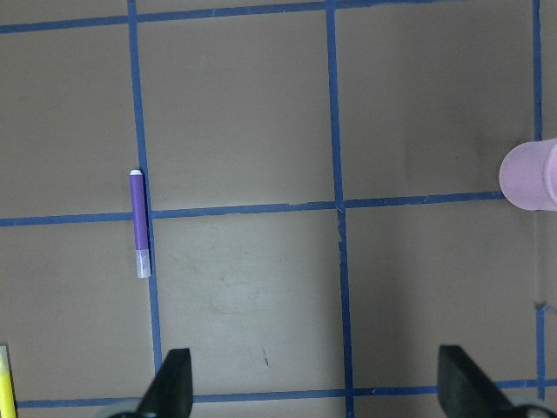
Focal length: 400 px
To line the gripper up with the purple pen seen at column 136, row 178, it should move 19.1 centimetres to the left and 5.9 centimetres up.
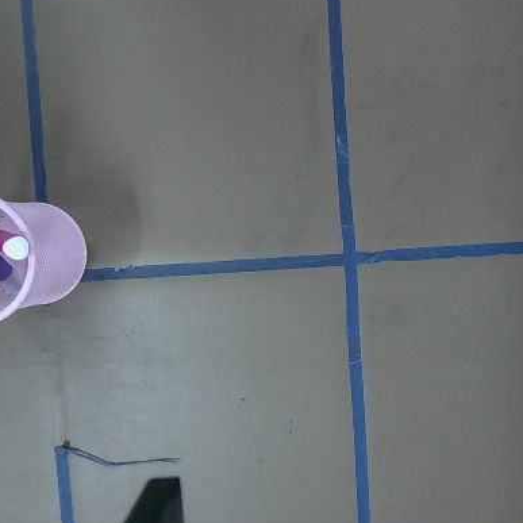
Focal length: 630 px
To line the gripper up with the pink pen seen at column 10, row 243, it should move 21.1 centimetres to the left and 4.2 centimetres up.
